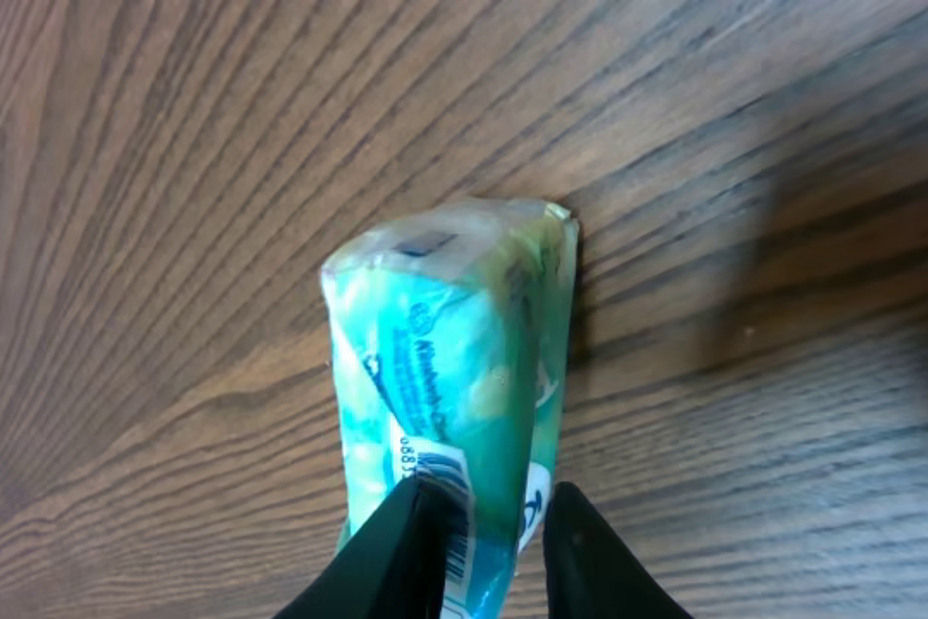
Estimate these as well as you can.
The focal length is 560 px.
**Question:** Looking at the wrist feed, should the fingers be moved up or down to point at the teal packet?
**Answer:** Up.

